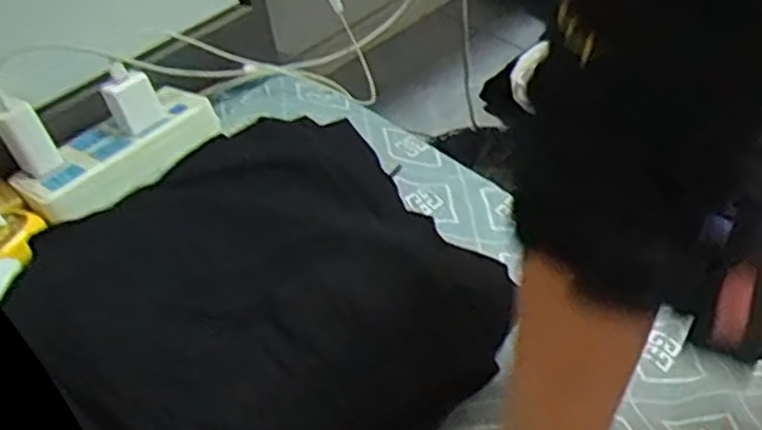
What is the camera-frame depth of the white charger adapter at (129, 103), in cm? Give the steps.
Edges: (111, 61), (147, 130)
True size across the view ≈ 7.6 cm
Size in pixels = √((147 - 111)² + (130 - 61)²) = 78 px
Focal length ≈ 750 px
Distance = focal length · true size / size in pixels = 750 · 7.6 / 78 = 73.1 cm
